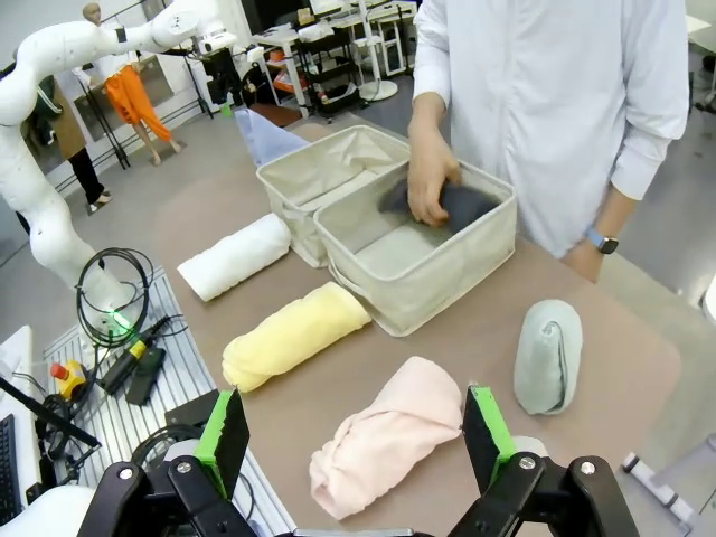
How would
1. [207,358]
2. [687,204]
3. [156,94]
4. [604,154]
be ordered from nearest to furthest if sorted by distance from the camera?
[604,154], [207,358], [687,204], [156,94]

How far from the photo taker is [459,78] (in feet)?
2.207

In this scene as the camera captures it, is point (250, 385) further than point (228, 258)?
No

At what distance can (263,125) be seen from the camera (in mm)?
945

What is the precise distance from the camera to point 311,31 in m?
2.676

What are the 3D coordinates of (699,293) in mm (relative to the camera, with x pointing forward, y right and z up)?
(1466, 1655, -77)

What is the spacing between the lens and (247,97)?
3476mm

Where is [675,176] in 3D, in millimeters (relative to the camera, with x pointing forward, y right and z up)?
(2016, 2071, 665)

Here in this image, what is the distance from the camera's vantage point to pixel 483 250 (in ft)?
2.007

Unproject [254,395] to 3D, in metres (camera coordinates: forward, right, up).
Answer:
(0.609, -0.165, -0.186)

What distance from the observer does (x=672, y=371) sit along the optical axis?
0.478 meters

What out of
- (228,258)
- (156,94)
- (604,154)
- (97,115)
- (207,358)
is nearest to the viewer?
(604,154)

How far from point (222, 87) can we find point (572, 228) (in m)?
0.832

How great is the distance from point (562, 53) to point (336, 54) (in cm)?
311.8

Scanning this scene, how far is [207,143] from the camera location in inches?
135.01

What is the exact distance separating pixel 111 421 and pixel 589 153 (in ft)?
3.635

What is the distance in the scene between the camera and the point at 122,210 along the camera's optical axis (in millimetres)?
2968

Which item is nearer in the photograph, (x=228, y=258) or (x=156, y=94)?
(x=228, y=258)

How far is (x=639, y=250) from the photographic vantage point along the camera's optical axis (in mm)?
1717

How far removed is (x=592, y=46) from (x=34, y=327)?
3.301 meters

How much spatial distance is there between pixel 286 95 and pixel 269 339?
139.35 inches

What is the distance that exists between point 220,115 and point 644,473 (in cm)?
442.8

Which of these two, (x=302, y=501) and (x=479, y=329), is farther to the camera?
(x=479, y=329)
